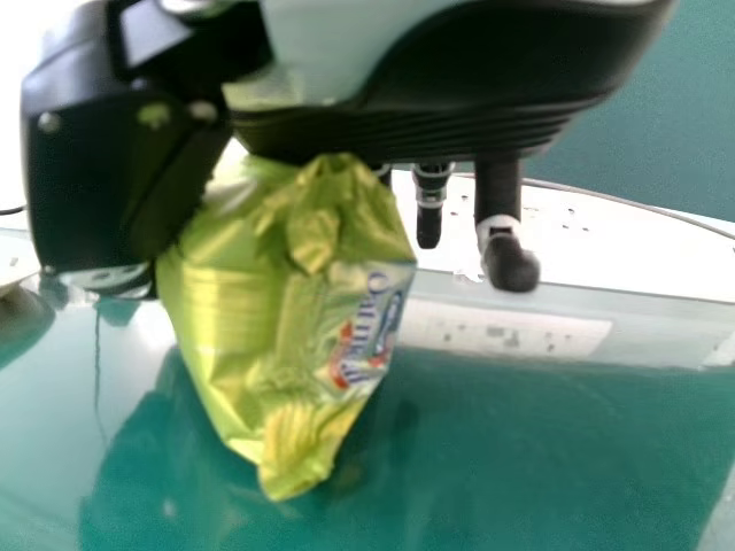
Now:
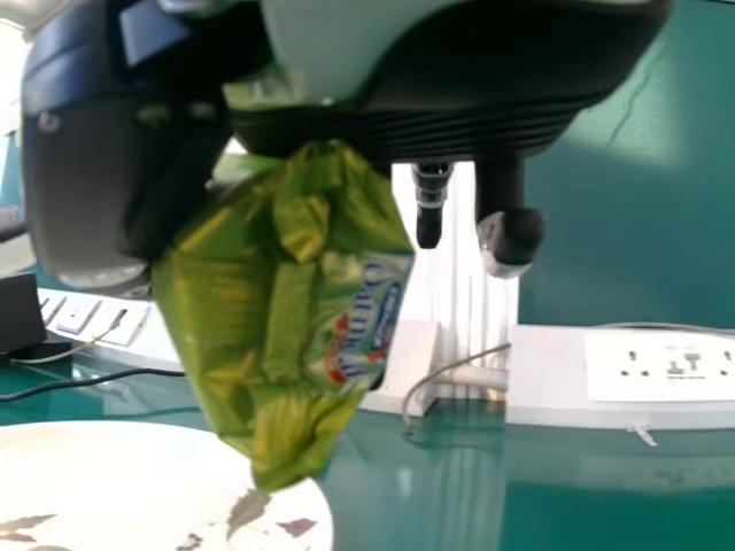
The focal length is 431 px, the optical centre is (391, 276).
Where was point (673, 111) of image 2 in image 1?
out of view
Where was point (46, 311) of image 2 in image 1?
out of view
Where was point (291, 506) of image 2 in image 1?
[28, 267]
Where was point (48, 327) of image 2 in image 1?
out of view
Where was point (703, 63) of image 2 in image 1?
out of view
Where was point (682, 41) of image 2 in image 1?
out of view
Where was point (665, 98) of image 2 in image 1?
out of view
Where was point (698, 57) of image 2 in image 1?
out of view
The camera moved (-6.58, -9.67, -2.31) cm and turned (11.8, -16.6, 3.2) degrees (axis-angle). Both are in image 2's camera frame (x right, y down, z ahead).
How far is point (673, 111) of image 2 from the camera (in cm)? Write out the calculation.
In image 1: out of view, so can't triangulate
Depth ≈ 49.4 cm
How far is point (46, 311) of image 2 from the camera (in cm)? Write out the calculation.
In image 1: out of view, so can't triangulate
Depth ≈ 79.4 cm
